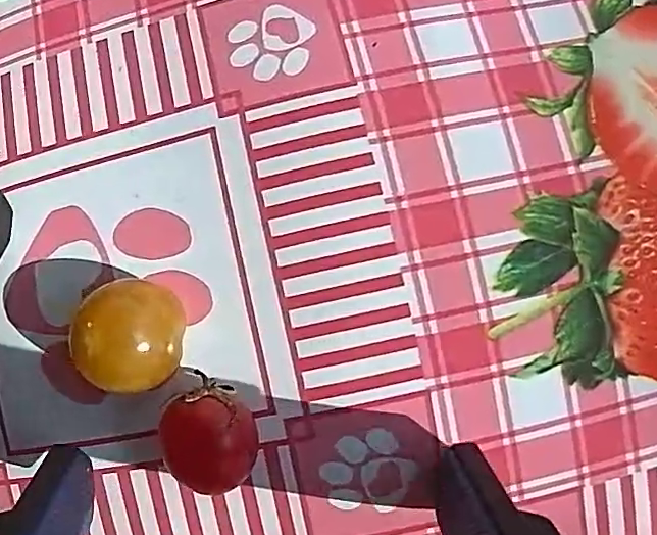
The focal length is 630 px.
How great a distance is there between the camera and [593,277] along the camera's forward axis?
127 millimetres

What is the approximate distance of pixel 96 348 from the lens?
11.3 cm

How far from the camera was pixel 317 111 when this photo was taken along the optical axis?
0.133m

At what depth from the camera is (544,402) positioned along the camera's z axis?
126mm

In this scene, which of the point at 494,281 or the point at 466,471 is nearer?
the point at 466,471

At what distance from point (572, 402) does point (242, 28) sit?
11.0 centimetres

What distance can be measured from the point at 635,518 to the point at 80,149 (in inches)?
6.01

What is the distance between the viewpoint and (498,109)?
0.132 meters

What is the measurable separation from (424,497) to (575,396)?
0.127 ft

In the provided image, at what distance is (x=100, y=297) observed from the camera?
0.117 metres

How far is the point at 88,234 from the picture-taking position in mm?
134

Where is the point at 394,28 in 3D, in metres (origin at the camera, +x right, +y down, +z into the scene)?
(0.016, -0.054, 0.134)

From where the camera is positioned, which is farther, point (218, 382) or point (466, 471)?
point (218, 382)

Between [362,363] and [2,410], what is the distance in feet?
0.279

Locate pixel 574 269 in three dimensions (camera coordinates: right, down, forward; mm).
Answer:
(53, 0, 128)

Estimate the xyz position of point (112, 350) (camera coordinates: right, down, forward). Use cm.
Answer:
(-4.1, 1.6, 11.3)

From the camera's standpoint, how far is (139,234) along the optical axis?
5.27 inches

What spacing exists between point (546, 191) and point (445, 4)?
0.048 metres

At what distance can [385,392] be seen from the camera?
0.128 metres

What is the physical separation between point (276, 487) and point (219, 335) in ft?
0.114
